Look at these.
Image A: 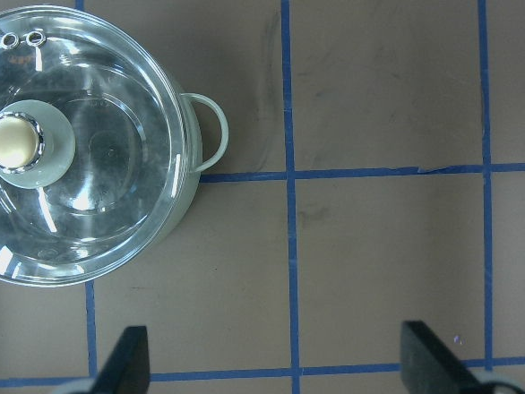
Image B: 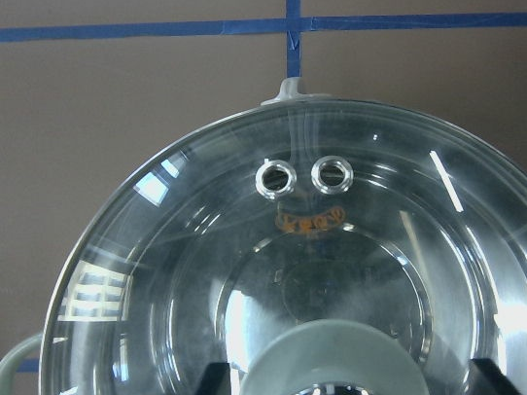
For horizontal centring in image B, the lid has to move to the left.
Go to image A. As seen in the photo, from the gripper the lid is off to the left.
